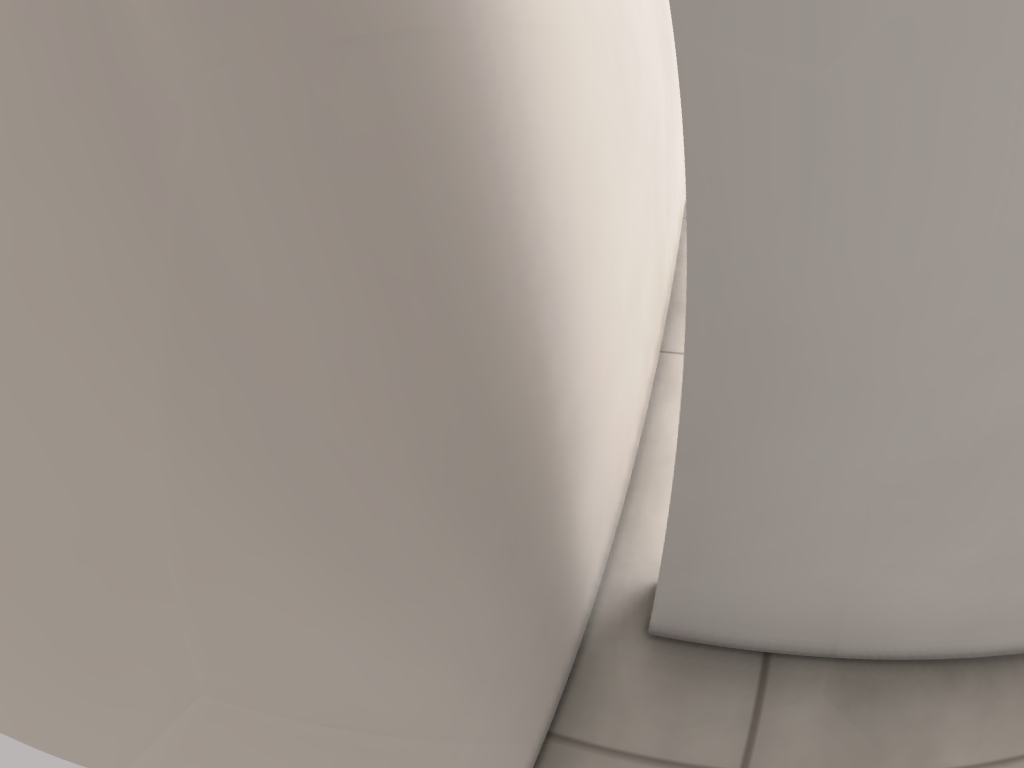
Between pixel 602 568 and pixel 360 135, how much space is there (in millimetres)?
364

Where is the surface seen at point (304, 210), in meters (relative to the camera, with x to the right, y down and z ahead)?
(-0.032, -0.026, 0.062)

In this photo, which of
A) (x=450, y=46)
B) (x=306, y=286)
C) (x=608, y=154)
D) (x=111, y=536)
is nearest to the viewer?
(x=111, y=536)

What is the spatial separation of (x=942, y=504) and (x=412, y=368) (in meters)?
0.21

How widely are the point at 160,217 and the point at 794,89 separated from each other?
4.60 inches

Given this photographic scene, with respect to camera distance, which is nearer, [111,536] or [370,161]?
[111,536]

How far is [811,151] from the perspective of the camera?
8.0cm

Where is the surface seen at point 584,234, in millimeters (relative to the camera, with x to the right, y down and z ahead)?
(33, -68, 198)

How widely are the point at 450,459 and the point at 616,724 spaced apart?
29.3 cm

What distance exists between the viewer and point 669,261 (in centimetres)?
60.6

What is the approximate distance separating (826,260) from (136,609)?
152 mm

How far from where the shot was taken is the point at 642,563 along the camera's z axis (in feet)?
1.19

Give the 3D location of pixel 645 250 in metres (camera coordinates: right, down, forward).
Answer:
(0.117, -0.117, 0.379)

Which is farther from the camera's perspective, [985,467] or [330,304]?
[985,467]

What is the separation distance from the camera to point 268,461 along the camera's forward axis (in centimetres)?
6.1

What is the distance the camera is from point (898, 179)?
0.240 ft

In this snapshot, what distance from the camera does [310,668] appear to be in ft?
0.23

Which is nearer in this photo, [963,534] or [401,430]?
[401,430]

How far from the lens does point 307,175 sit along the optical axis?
61 mm

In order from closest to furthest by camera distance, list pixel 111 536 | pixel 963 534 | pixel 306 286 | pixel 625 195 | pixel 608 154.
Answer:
pixel 111 536
pixel 306 286
pixel 963 534
pixel 608 154
pixel 625 195

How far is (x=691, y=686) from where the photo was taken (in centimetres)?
27.5

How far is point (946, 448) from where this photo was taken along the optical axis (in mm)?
110

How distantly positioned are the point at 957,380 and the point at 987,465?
5.3 centimetres
